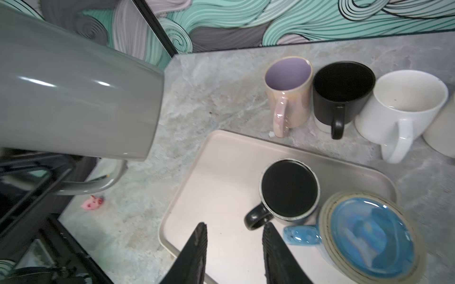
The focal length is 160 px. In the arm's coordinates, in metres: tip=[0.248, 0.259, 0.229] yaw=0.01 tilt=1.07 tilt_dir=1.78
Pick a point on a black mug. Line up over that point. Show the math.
Black mug: pixel (289, 188)
Where the gripper would land: (275, 245)
Gap right in the image ≈ 0.038 m
Gap up in the image ≈ 0.060 m
Image right, in the arm's axes = (cos(yaw), sin(yaw)) = (cos(0.01), sin(0.01)) = (1.000, 0.010)
Image up, in the arm's axes = (-sin(yaw), cos(yaw)) = (-0.010, 1.000)
Move = gap right * image right + gap up * image up = 0.038 * (1.000, 0.010) + 0.060 * (-0.010, 1.000) = (0.037, 0.060) m
New position = tip + move = (0.248, 0.259) + (0.037, 0.060) = (0.285, 0.319) m
Distance to move = sqrt(0.037^2 + 0.060^2) = 0.070 m
Lined up before the move (within 0.02 m)? 0.070 >= 0.02, so no
